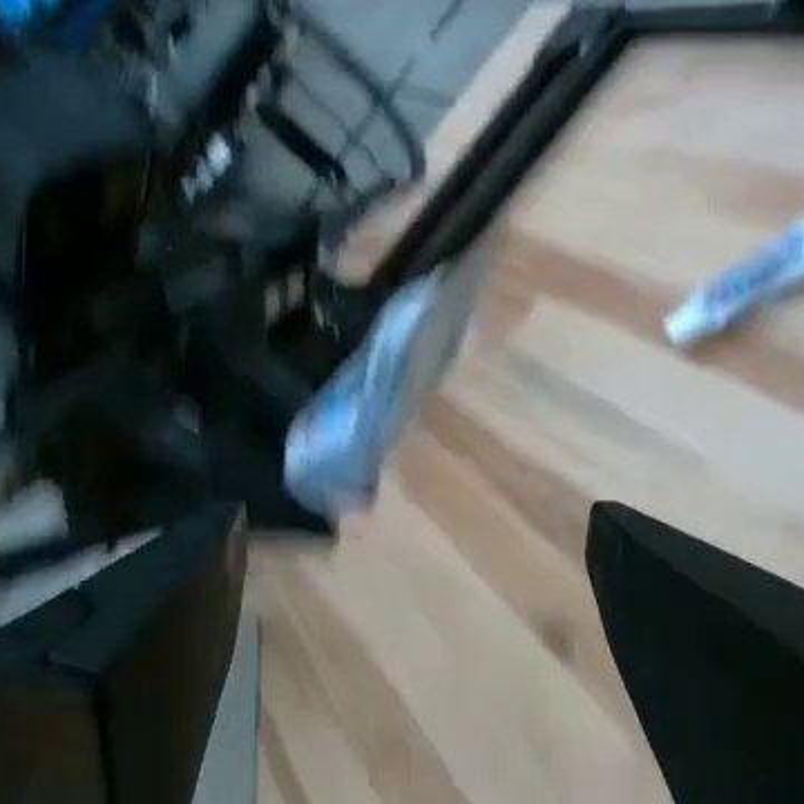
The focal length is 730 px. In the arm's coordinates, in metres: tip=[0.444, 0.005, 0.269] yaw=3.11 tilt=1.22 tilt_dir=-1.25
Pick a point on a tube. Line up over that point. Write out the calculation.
Tube: at (378, 398)
Where the gripper would land: right of the picture
Error right in the picture ~ -0.020 m
Error up in the picture ~ 0.047 m
Picture right, in the arm's axes = (cos(yaw), sin(yaw)) = (cos(3.11), sin(3.11)) = (-1.000, 0.032)
Picture up, in the arm's axes = (-sin(yaw), cos(yaw)) = (-0.032, -1.000)
Move = error right * picture right + error up * picture up = -0.020 * (-1.000, 0.032) + 0.047 * (-0.032, -1.000) = (0.018, -0.048) m
Goal = tip + move = (0.444, 0.005) + (0.018, -0.048) = (0.462, -0.043) m
Distance to move = sqrt(0.018**2 + (-0.048)**2) = 0.051 m
Lined up before the move (within 0.02 m)? 0.051 >= 0.02, so no
